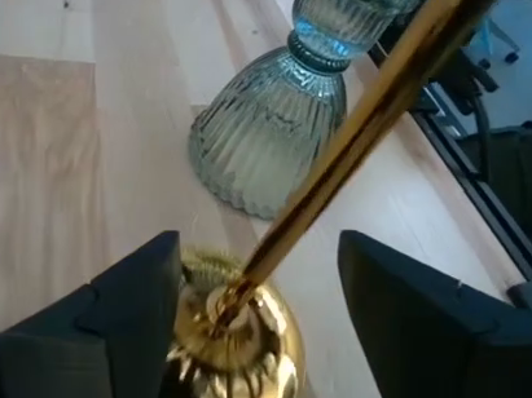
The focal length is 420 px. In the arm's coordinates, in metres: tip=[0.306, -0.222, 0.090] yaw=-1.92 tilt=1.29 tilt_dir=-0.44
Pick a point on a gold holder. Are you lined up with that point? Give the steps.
Gold holder: pixel (237, 354)
Where the gripper would land if lowered vertically: (221, 326)
Offset right in the picture ≈ 0.006 m
Offset up in the picture ≈ -0.006 m
Picture right, in the arm's axes = (cos(yaw), sin(yaw)) = (cos(-1.92), sin(-1.92)) = (-0.342, -0.940)
Picture up, in the arm's axes = (-sin(yaw), cos(yaw)) = (0.940, -0.342)
Move = offset right × picture right + offset up × picture up = 0.006 × (-0.342, -0.940) + (-0.006) × (0.940, -0.342) = (-0.008, -0.004) m
Target = tip + move = (0.306, -0.222) + (-0.008, -0.004) = (0.298, -0.226) m
Distance to move = √((-0.008)² + (-0.004)²) = 0.009 m
Lined up (within 0.02 m)? 0.009 < 0.02, so yes
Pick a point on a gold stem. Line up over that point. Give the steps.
Gold stem: pixel (461, 0)
Where the gripper would land if lowered vertically: (221, 326)
Offset right in the picture ≈ -0.008 m (measured parallel to the ground, though from here the point appears right of the landing spot)
Offset up in the picture ≈ -0.031 m (measured parallel to the ground, though from here the point appears above the landing spot)
Picture right, in the arm's axes = (cos(yaw), sin(yaw)) = (cos(-1.92), sin(-1.92)) = (-0.342, -0.940)
Picture up, in the arm's axes = (-sin(yaw), cos(yaw)) = (0.940, -0.342)
Move = offset right × picture right + offset up × picture up = -0.008 × (-0.342, -0.940) + (-0.031) × (0.940, -0.342) = (-0.026, 0.018) m
Target = tip + move = (0.306, -0.222) + (-0.026, 0.018) = (0.280, -0.204) m
Distance to move = √((-0.026)² + 0.018²) = 0.032 m
Lined up to begin with (within 0.02 m)? 0.032 ≥ 0.02, so no
